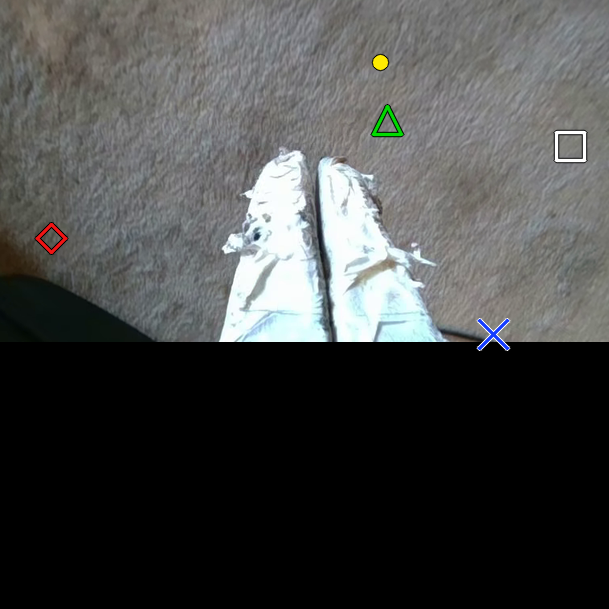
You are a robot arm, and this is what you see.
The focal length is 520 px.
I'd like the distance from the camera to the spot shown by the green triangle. around 502 millimetres
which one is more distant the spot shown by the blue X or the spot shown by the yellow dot the spot shown by the blue X
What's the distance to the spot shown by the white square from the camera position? around 521 millimetres
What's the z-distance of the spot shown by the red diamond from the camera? around 506 millimetres
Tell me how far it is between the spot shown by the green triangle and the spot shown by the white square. around 182 millimetres
